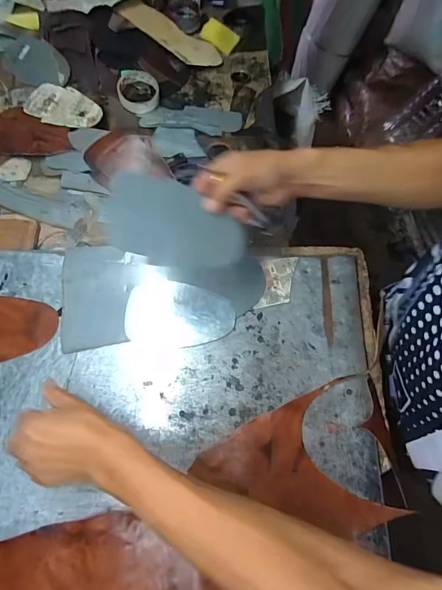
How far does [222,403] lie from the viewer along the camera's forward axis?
466 mm

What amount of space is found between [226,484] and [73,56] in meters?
0.844

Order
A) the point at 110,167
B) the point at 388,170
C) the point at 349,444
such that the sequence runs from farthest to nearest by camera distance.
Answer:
the point at 110,167, the point at 349,444, the point at 388,170

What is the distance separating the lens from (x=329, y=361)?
1.566 ft

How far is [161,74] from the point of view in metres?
0.739

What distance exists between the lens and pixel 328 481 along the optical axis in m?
0.432

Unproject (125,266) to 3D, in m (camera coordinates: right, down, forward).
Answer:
(-0.151, -0.045, 0.533)

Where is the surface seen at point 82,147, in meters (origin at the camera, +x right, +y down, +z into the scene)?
(-0.260, -0.276, 0.628)

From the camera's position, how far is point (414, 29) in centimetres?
136.8

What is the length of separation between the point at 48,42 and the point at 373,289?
62.09 inches

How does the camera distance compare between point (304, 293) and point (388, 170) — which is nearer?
point (388, 170)

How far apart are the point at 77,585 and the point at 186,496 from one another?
0.762ft

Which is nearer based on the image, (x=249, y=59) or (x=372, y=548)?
(x=372, y=548)

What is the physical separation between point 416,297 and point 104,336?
0.411 meters

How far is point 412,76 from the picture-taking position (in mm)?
1499

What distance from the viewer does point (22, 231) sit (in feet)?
1.880

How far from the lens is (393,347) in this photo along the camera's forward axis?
0.436m

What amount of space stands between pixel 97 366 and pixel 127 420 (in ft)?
0.289

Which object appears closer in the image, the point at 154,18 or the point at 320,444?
the point at 320,444

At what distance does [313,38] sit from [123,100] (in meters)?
1.577

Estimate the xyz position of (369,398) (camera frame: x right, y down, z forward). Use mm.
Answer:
(200, 139, 459)

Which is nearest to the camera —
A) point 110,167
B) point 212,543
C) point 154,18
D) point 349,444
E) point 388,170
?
point 212,543

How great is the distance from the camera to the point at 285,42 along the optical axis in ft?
3.126
